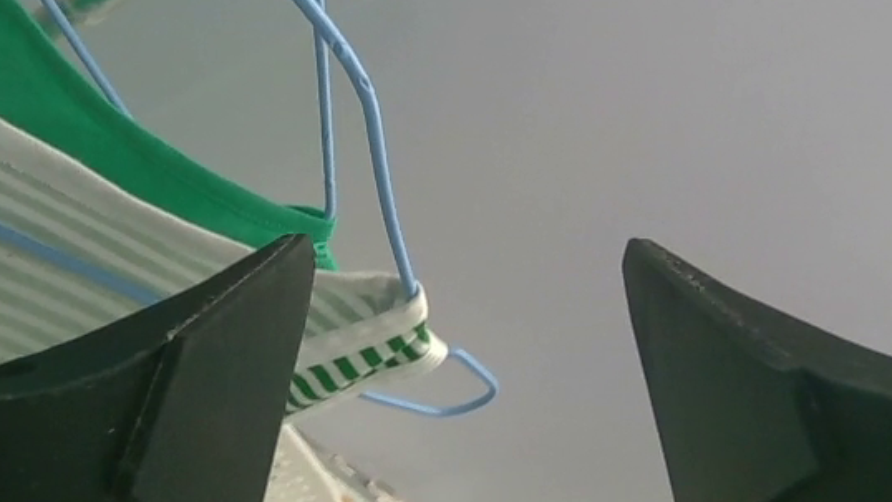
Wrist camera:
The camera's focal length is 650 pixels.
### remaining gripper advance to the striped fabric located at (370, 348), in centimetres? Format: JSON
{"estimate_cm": 1.0}

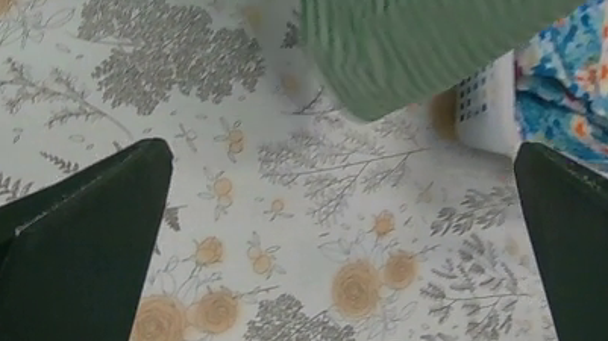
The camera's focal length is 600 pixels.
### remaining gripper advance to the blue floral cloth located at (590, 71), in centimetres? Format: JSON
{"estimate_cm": 26.7}

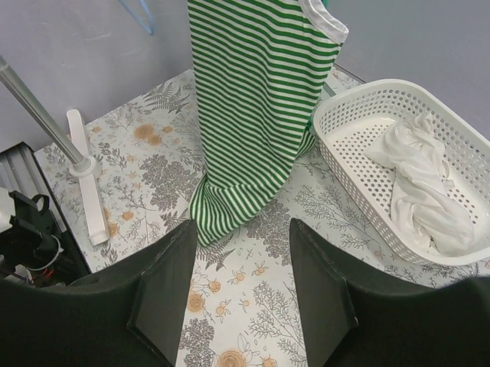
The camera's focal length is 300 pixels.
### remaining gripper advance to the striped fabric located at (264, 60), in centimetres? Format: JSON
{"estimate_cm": 26.8}

